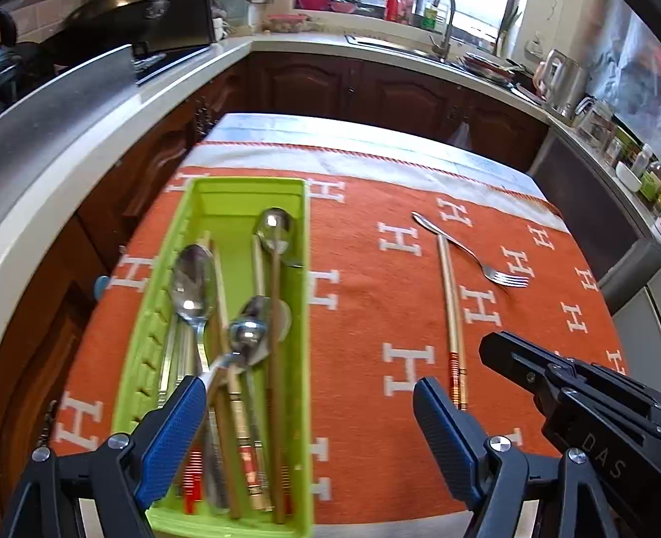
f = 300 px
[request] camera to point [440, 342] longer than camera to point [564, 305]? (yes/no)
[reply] No
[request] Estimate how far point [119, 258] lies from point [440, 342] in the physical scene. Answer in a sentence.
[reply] That's roughly 40.1 cm.
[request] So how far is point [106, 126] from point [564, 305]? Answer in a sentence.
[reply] That's roughly 62.2 cm.
